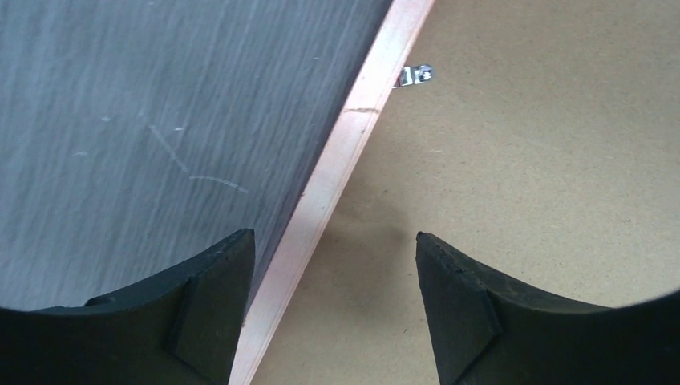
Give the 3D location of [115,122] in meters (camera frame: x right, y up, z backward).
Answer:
(-0.108, 0.035, -0.165)

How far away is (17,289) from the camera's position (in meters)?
0.18

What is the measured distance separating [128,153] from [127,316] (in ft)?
0.44

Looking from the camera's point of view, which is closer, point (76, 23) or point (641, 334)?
point (641, 334)

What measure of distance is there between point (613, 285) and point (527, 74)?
0.11 metres

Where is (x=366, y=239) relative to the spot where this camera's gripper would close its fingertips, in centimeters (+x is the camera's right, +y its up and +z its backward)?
(1.5, -0.3, -1.6)

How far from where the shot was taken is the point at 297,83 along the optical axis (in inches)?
6.40

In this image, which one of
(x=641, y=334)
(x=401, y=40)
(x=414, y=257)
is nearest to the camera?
(x=641, y=334)

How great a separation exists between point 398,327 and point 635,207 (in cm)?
12.7

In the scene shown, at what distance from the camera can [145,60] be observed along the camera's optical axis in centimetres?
16.1

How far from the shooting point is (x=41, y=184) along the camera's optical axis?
0.558 feet

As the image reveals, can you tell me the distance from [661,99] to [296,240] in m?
0.18

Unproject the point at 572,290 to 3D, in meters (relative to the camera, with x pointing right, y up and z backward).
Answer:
(0.116, -0.048, -0.171)

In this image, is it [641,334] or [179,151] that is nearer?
[641,334]

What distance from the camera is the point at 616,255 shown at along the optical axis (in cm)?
16.7

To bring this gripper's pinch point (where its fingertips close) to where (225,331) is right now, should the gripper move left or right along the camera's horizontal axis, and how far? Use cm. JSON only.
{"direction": "left", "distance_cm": 3.4}

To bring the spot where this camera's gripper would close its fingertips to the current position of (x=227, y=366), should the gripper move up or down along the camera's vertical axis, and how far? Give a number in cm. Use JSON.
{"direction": "down", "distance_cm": 3.9}

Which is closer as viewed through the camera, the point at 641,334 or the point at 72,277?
the point at 641,334

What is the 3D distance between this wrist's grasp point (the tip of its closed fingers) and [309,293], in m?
0.04

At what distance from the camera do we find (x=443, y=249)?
0.380 feet

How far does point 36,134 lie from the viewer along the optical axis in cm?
16.6

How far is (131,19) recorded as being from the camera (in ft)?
0.52

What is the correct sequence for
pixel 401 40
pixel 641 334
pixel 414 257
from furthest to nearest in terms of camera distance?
pixel 414 257
pixel 401 40
pixel 641 334

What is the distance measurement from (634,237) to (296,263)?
0.535 ft

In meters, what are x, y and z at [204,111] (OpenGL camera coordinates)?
(-0.065, 0.040, -0.165)

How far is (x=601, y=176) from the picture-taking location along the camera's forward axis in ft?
0.53

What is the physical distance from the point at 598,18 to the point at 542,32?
0.081ft
